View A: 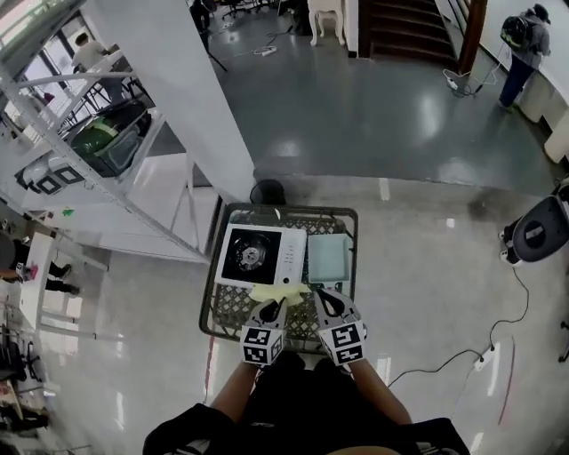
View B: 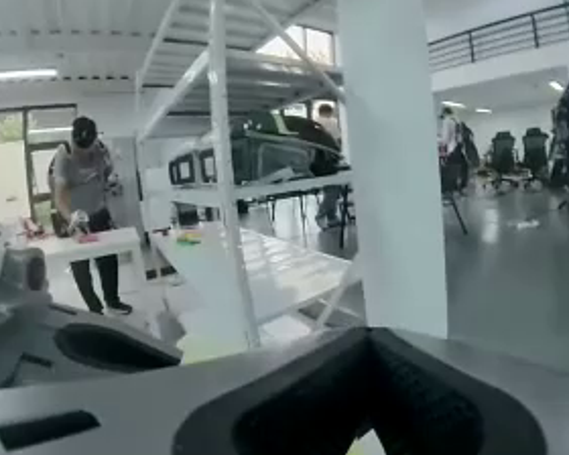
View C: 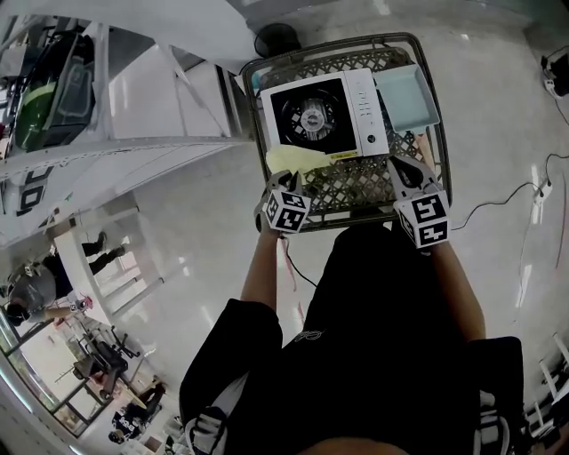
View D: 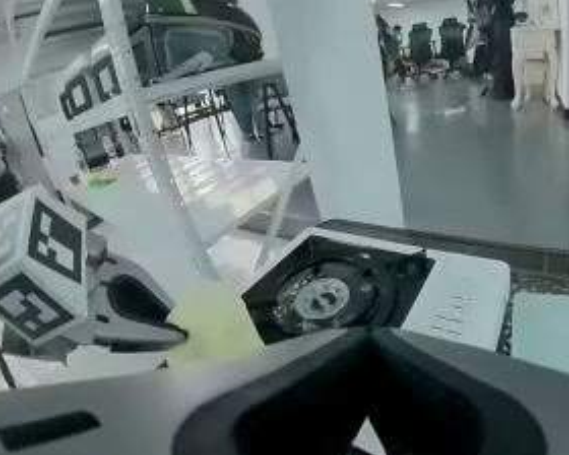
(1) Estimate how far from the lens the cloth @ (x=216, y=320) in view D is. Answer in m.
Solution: Around 0.32 m
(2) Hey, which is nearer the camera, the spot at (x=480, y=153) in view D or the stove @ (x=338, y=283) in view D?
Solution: The stove @ (x=338, y=283) in view D
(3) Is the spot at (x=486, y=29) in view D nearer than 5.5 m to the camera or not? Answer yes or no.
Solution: Yes
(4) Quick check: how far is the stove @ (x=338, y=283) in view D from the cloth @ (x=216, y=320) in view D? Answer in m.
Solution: Around 0.16 m
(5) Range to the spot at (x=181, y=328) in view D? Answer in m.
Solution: Around 0.32 m
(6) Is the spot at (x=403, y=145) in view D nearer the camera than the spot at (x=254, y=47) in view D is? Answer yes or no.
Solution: No
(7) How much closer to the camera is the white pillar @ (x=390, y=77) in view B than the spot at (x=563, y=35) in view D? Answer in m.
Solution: 0.53 m
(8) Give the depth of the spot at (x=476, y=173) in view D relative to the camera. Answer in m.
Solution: Around 1.56 m
